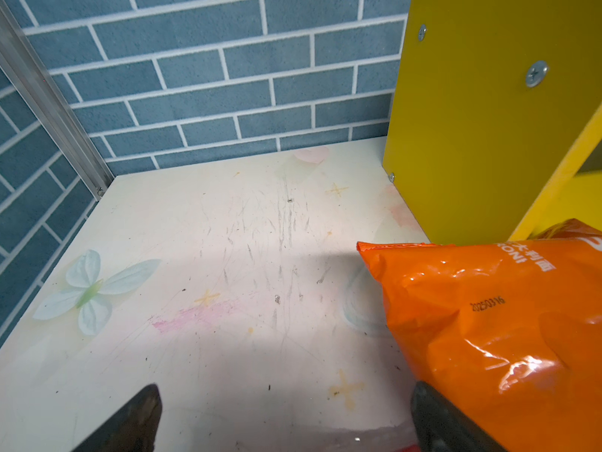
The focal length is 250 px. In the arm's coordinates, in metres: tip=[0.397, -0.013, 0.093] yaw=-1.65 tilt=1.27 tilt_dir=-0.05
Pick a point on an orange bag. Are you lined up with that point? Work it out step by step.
Orange bag: at (518, 332)
Where the gripper would land if lowered straight down: (295, 444)
Gap right in the image ≈ 0.103 m
Gap up in the image ≈ 0.023 m
Image right, in the arm's axes = (cos(yaw), sin(yaw)) = (cos(-1.65), sin(-1.65)) = (-0.079, -0.997)
Image up, in the arm's axes = (-sin(yaw), cos(yaw)) = (0.997, -0.079)
Move = gap right * image right + gap up * image up = 0.103 * (-0.079, -0.997) + 0.023 * (0.997, -0.079) = (0.015, -0.105) m
New position = tip + move = (0.397, -0.013) + (0.015, -0.105) = (0.412, -0.118) m
Length of the move = sqrt(0.015^2 + (-0.105)^2) = 0.106 m
Lined up (within 0.02 m)? 0.106 >= 0.02, so no
